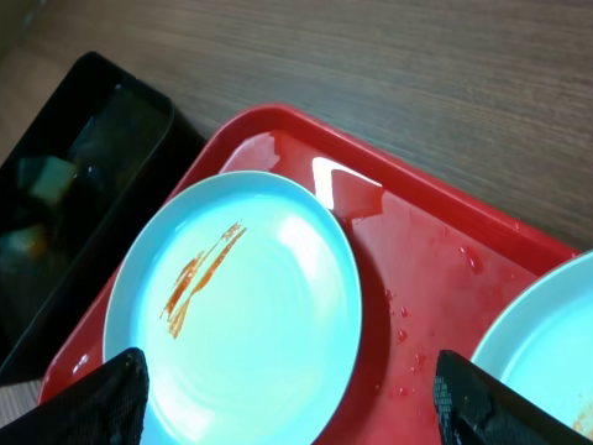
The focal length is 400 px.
how far left-right is the red tray located at (x=449, y=257) relative to the hand
Answer in inches. Answer in a sentence.
Answer: The left/right displacement of the red tray located at (x=449, y=257) relative to the tool tip is 3.2 in right.
With 10 in more along my pointing direction, would I still be short of the red tray located at (x=449, y=257)?
Answer: Nope
does the gripper's pointing line pass within 1.6 in of the plate located at (x=235, y=304)
Answer: Nope
How far ahead of the fingertips is the plate located at (x=235, y=304), measured along the gripper's pointing direction? Answer in inches. Answer in a sentence.
Answer: Moving straight along its axis, the tool tip reaches the level of the plate located at (x=235, y=304) after 5.4 in.
